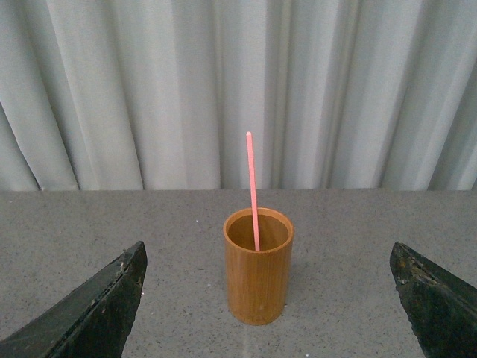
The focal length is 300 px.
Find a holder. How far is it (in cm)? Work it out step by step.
Position in the image: (257, 268)
Edge pixels: (226, 266), (289, 266)
Size in pixels = 289 - 226 = 63 px
Actual size ≈ 7.5 cm
Depth = focal length * actual size / size in pixels = 300 * 7.5 / 63 = 35.7 cm
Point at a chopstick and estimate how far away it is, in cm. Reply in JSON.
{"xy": [253, 187], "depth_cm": 37.7}
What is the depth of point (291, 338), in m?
0.369
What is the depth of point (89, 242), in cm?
52.1
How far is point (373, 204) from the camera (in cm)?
62.3
